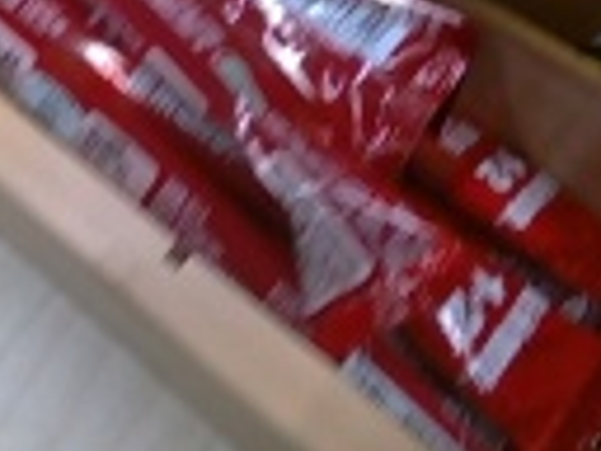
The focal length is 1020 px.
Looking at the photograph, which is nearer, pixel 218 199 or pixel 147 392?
pixel 218 199

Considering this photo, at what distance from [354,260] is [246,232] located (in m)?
0.022

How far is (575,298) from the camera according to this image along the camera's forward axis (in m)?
0.193

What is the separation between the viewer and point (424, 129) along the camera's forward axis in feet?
0.604

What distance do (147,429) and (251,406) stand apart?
0.078 metres

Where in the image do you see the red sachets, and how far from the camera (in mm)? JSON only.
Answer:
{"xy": [251, 119], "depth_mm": 163}

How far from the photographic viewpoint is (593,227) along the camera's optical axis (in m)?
0.207

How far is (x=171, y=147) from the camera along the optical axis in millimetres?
177

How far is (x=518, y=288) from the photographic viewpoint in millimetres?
179

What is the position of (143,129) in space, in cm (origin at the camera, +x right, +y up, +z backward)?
(-2.8, 1.7, -17.7)

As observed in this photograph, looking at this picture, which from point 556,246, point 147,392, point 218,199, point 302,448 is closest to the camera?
point 302,448

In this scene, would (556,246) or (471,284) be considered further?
(556,246)

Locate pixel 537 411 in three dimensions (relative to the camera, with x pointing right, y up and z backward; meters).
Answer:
(0.038, -0.029, -0.173)

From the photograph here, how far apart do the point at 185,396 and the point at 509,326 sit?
0.249 feet

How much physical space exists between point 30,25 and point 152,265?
53mm

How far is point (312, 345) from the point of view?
16.4cm

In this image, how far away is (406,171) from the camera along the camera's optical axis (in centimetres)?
20.2

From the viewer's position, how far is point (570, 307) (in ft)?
0.634
